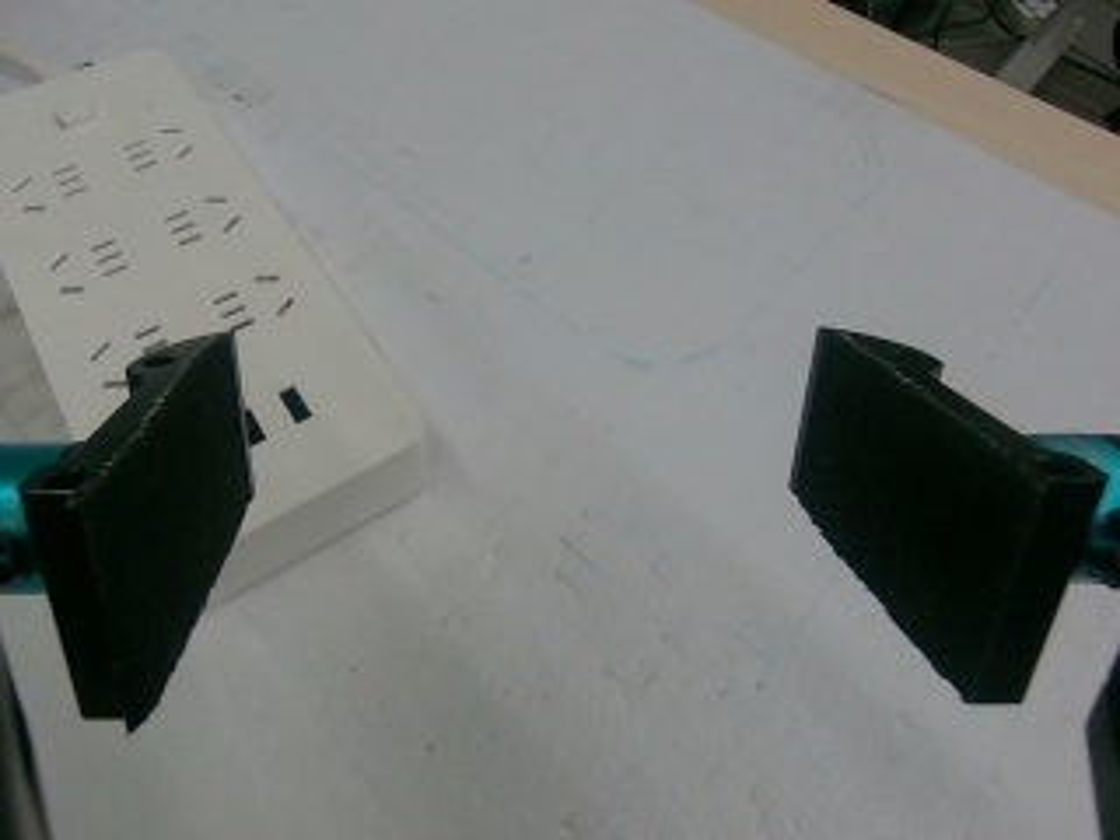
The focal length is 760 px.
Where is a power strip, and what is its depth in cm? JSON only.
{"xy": [155, 257], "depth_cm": 23.9}
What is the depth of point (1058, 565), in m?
0.074
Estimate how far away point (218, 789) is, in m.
0.187
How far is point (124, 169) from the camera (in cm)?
26.1
